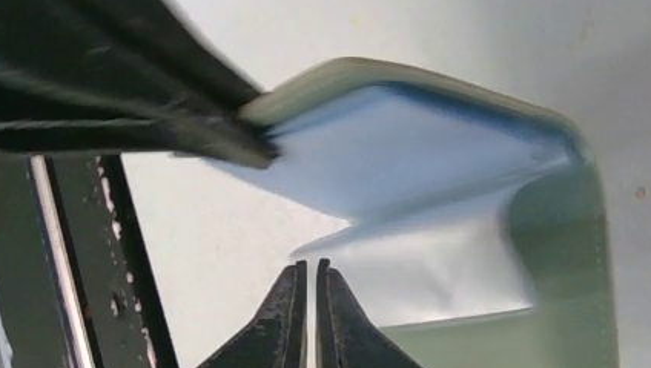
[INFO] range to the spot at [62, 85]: 13.3 centimetres
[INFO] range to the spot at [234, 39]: 36.4 centimetres
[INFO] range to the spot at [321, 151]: 18.3 centimetres
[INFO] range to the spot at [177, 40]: 15.6 centimetres
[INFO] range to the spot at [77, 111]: 16.9 centimetres
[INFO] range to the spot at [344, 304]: 11.5 centimetres
